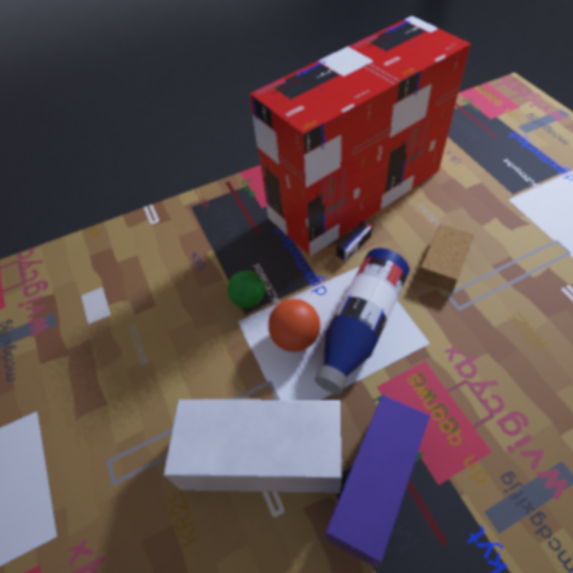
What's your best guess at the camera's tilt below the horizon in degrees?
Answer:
About 55°.
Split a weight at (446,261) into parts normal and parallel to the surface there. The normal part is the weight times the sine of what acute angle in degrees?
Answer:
About 90°.
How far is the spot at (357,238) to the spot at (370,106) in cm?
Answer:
About 16.3 cm.
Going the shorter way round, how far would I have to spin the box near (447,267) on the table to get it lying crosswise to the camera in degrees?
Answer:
About 62°.
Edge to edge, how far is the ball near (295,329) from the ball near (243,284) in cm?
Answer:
About 2.8 cm.
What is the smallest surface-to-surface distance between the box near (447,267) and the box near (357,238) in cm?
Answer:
About 7.5 cm.
